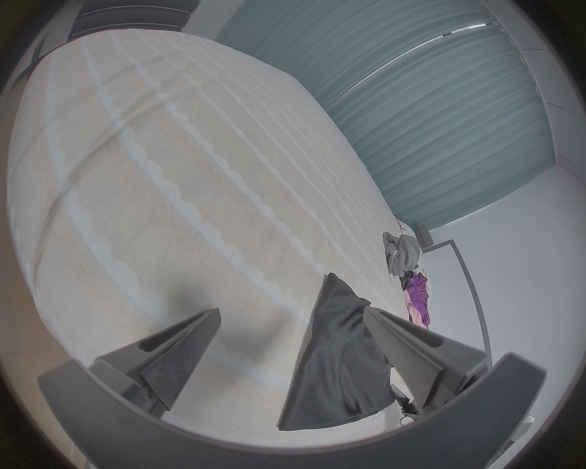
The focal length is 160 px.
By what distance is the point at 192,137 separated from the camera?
0.15 m

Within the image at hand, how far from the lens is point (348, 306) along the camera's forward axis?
0.21 meters

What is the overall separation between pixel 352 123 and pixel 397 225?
3.195 ft

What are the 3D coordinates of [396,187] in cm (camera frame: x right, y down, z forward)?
(103.9, -47.8, 137.9)

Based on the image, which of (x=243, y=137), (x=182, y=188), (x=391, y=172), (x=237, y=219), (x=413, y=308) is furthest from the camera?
(x=391, y=172)

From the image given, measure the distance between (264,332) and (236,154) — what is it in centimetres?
21.6

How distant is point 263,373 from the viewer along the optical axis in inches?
4.59

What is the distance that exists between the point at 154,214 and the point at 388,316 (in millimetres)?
178

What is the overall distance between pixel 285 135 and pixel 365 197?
44.8 centimetres

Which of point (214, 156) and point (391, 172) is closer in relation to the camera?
point (214, 156)

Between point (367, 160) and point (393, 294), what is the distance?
1.32 metres

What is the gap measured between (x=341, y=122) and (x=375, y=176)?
60.9 centimetres

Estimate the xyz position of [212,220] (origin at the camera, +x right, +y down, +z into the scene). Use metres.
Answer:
(-0.077, -0.014, 0.143)

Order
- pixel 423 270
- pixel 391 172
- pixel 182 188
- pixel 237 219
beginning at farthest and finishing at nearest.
pixel 391 172, pixel 423 270, pixel 237 219, pixel 182 188

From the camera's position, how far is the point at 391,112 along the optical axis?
1.00 m

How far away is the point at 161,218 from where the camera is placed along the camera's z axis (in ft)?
0.35

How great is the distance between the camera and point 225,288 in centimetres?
12.8

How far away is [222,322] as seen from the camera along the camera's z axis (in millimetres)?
115

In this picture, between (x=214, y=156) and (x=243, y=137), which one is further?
(x=243, y=137)

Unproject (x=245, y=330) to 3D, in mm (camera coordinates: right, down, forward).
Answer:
(-42, 85, 125)

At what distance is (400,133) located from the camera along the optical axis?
107.5cm

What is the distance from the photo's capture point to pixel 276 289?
0.17 metres
